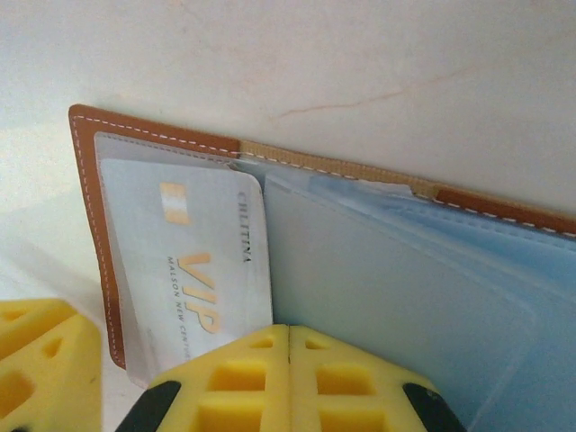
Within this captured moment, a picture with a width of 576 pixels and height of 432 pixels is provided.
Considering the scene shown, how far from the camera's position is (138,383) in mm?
148

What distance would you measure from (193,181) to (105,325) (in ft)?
0.316

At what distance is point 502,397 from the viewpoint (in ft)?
0.244

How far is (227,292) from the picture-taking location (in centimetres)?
9.9

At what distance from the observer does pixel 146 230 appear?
109 millimetres

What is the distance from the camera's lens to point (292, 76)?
0.074 metres

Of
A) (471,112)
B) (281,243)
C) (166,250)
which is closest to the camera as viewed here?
(471,112)

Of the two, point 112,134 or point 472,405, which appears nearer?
point 472,405

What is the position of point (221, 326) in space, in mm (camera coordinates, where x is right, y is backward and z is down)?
(-19, -106, 33)

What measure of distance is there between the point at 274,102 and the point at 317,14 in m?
0.019

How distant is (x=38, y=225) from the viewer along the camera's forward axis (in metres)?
0.145

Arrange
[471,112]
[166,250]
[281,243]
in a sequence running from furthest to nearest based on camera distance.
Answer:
[166,250] > [281,243] > [471,112]

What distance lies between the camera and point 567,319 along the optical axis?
0.063 meters

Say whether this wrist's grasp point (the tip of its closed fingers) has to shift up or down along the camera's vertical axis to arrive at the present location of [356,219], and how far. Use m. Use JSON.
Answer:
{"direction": "up", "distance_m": 0.033}

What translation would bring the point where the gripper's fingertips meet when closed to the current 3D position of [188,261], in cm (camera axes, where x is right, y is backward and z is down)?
(-3.0, -0.9, -2.0)

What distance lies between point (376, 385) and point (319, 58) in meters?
0.063

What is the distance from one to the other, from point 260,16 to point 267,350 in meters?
0.070

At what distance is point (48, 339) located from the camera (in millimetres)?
101

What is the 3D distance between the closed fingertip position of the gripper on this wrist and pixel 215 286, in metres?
0.026

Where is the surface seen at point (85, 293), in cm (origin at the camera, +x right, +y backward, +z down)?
(-8.4, -14.7, 3.3)

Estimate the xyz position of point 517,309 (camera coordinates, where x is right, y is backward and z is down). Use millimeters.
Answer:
(44, -66, 18)

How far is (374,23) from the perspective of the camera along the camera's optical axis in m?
0.064

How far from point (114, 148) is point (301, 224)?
0.062m

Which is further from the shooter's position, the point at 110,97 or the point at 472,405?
the point at 110,97

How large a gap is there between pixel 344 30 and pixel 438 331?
65 mm

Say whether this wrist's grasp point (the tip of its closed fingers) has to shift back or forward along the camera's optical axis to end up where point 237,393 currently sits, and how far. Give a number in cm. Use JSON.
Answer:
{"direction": "back", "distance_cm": 3.4}

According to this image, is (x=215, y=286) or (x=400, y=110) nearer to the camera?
(x=400, y=110)
